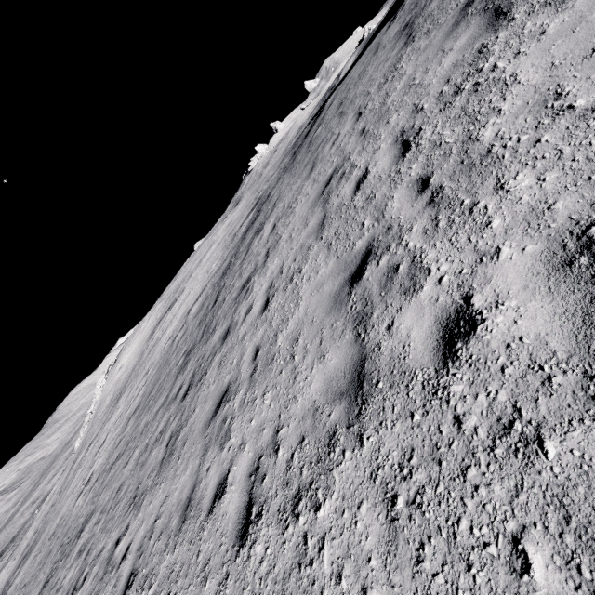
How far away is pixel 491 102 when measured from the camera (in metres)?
3.64

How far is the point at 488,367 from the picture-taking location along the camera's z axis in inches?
86.1

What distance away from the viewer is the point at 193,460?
5.83 metres

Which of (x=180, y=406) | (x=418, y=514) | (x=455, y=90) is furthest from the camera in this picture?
(x=180, y=406)

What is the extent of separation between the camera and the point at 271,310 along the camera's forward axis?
20.9 feet

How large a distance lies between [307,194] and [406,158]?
169 inches

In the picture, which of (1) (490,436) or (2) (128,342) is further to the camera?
(2) (128,342)

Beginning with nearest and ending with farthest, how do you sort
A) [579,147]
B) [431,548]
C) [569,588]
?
1. [569,588]
2. [431,548]
3. [579,147]

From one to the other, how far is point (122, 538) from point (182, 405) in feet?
10.3

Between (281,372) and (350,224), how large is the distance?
9.22 feet

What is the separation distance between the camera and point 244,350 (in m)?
6.54

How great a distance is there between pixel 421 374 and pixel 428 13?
9.61 meters

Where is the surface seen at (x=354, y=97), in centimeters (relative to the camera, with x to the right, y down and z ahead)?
(192, -674, 1001)

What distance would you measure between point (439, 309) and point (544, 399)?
1108 millimetres

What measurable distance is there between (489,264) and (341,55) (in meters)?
87.9

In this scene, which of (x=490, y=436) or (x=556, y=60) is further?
(x=556, y=60)

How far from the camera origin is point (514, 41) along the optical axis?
12.7 feet

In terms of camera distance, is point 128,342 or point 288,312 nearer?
point 288,312

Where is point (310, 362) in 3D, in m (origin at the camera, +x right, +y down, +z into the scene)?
(0.18, 0.91, 4.18)

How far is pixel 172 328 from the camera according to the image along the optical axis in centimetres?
1961

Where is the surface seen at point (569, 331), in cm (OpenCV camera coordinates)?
(173, 22, 190)

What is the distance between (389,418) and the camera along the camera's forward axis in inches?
105

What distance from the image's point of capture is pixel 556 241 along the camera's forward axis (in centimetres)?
223
